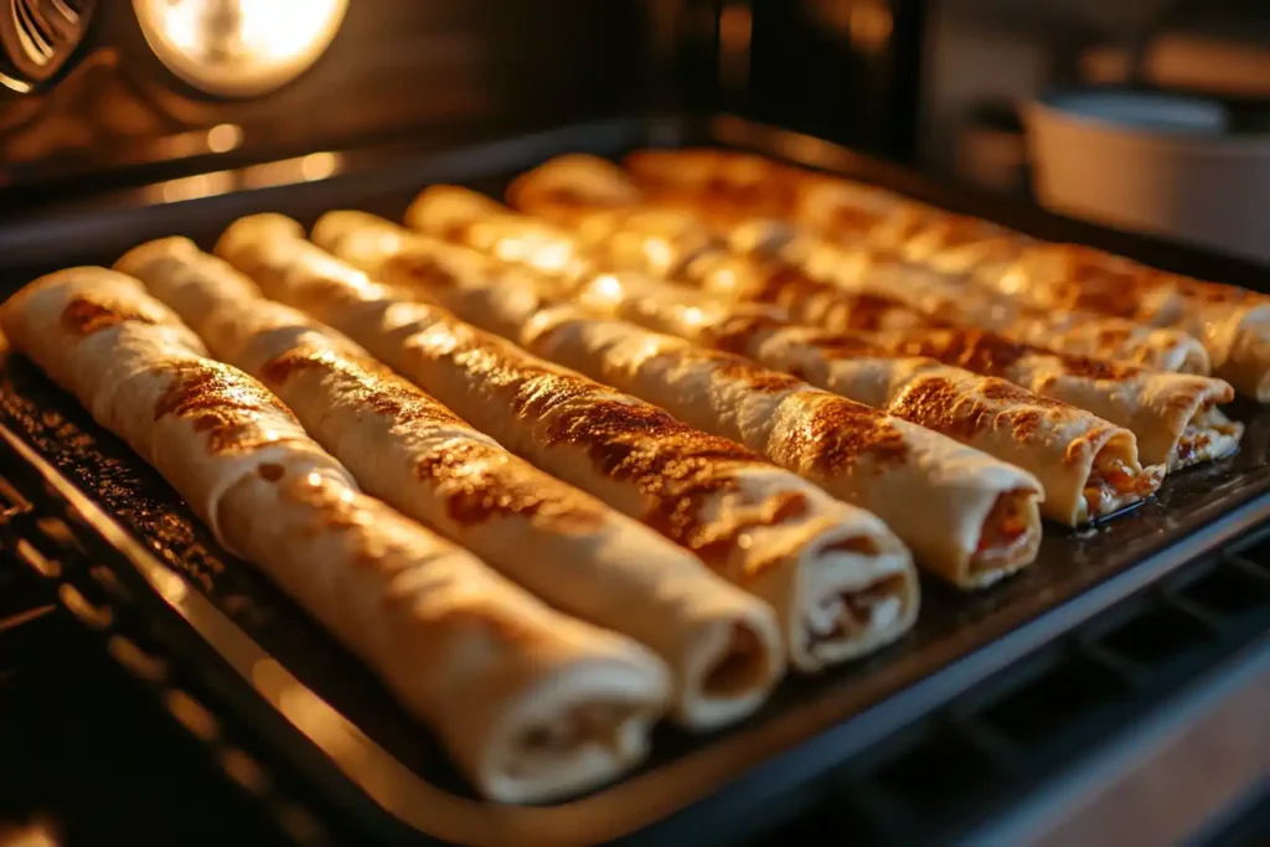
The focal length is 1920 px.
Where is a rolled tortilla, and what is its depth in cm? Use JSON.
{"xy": [899, 381], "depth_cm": 50.1}
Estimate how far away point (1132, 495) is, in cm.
46.9
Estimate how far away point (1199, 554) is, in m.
0.430
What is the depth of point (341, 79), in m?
0.664
